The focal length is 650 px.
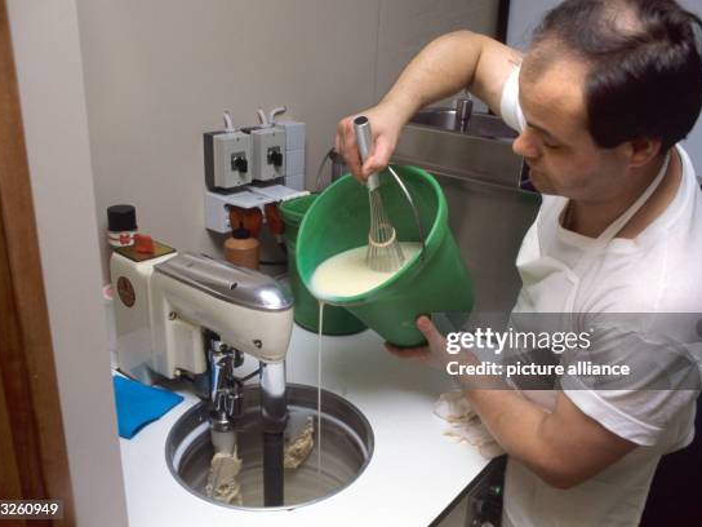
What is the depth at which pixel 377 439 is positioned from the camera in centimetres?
103

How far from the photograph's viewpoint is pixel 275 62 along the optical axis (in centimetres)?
138

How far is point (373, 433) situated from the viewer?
1049 mm

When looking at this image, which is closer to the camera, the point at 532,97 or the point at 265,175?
the point at 532,97

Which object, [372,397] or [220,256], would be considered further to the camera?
[220,256]

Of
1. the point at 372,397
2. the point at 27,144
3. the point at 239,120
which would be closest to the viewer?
the point at 27,144

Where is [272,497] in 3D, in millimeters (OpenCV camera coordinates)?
(-129, 388, 1079)

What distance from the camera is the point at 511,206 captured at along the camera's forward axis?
1.23 m

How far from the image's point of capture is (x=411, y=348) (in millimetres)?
1074

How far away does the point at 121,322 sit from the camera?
1110mm

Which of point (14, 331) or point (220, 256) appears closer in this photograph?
point (14, 331)

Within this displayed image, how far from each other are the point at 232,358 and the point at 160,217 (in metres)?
0.38

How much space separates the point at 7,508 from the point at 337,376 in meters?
0.69

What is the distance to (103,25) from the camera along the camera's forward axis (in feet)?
3.55

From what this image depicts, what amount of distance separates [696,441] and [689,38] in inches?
47.6

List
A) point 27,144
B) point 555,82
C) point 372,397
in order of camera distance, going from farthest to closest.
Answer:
point 372,397, point 555,82, point 27,144

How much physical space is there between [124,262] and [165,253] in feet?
0.22

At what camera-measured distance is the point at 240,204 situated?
4.28 ft

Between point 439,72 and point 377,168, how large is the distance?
33cm

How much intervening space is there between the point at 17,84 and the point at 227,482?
0.81 meters

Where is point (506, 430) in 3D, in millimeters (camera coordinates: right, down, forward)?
(223, 240, 930)

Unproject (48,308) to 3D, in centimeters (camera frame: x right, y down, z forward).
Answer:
(-25, 4, 55)

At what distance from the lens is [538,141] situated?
817 millimetres
